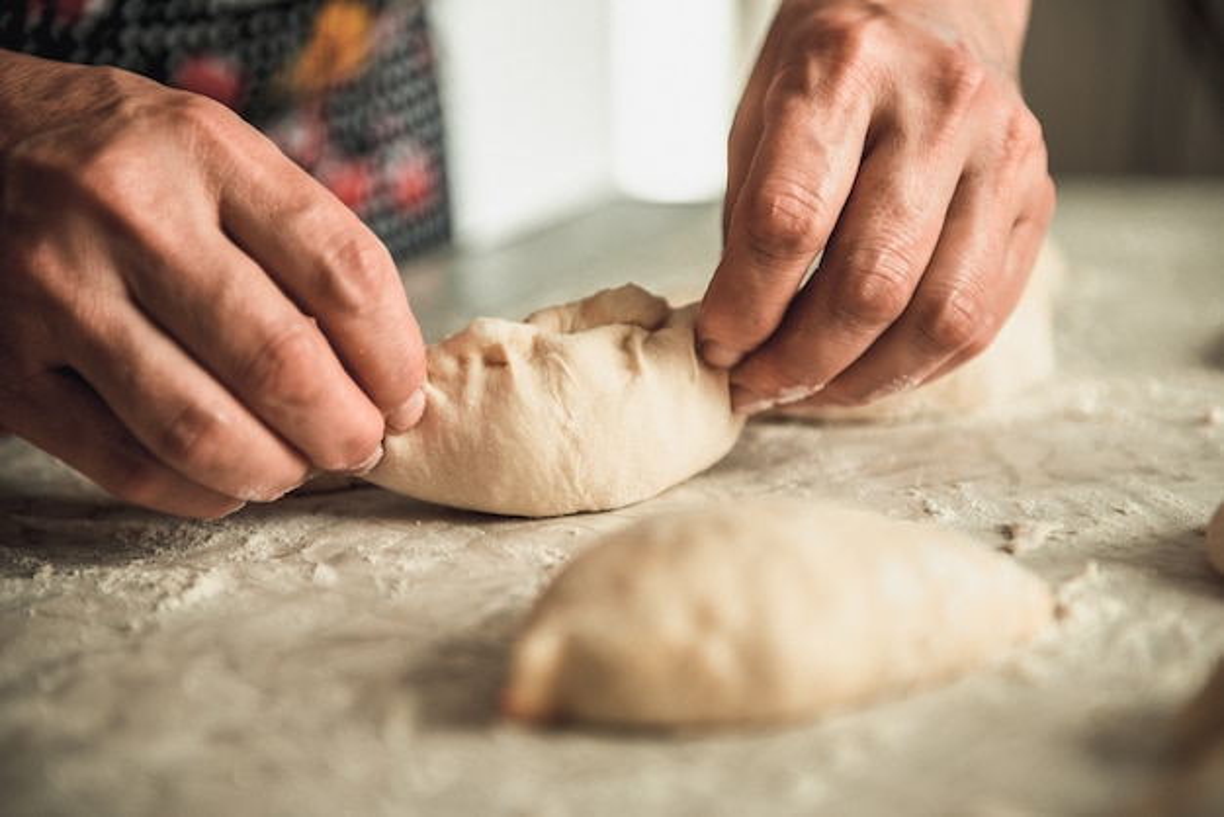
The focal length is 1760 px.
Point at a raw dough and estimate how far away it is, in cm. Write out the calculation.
Position in the image: (765, 618)
Opposite edges: (515, 649), (1043, 583)
Size in the image = √((1043 - 515)² + (649 - 583)²) = 532 px
True size ≈ 12.3 cm
Depth = focal length · true size / size in the image = 1760 · 12.3 / 532 = 40.7 cm
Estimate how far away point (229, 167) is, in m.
0.446
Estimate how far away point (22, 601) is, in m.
0.477
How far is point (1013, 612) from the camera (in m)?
0.426
